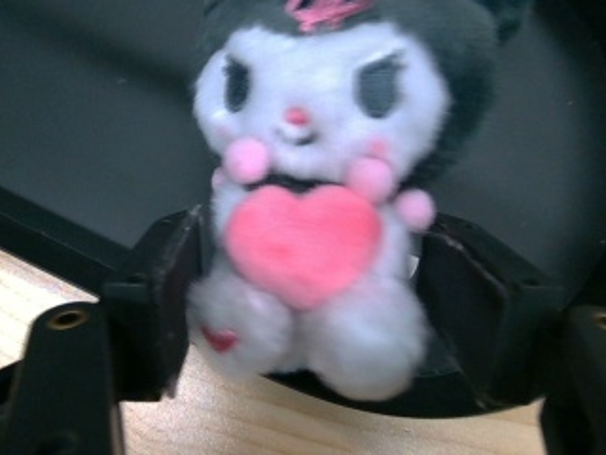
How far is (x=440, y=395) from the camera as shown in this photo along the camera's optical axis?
0.376ft

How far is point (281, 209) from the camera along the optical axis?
0.271 feet

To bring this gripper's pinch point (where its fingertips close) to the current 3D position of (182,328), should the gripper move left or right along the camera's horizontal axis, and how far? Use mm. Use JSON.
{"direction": "left", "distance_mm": 24}

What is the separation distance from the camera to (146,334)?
6.6cm

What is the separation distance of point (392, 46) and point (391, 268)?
0.045 m

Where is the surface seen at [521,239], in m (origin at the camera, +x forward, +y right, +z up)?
(0.134, 0.069, -0.004)

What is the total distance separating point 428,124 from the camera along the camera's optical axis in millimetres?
88

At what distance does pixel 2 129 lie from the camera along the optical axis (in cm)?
12.9

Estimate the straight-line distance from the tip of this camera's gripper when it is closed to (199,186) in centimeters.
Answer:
4.3

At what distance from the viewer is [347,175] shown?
0.285 feet

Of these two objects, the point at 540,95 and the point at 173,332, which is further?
the point at 540,95

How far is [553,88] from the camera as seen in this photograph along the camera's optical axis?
13.8cm

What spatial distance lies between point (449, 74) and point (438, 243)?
0.036m

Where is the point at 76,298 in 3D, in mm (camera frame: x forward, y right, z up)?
(127, -73, -23)

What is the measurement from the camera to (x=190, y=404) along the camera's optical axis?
0.127m

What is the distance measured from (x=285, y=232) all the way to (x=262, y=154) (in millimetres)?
19

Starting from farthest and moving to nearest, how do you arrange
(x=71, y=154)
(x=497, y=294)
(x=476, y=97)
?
1. (x=71, y=154)
2. (x=476, y=97)
3. (x=497, y=294)

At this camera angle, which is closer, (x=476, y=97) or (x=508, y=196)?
(x=476, y=97)

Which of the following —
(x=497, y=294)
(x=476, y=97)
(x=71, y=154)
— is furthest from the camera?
(x=71, y=154)

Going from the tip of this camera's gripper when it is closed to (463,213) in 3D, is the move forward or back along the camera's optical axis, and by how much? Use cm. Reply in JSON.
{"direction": "forward", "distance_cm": 2.2}

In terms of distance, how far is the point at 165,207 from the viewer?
129mm

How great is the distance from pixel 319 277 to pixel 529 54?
0.114 meters

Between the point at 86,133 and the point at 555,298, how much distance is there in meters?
0.134

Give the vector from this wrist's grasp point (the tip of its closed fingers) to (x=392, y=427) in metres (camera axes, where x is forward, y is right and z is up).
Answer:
(0.017, 0.026, -0.056)

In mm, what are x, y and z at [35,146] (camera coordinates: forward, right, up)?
(129, -88, 26)

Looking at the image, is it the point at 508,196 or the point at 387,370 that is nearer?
the point at 387,370

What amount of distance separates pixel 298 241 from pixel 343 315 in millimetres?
16
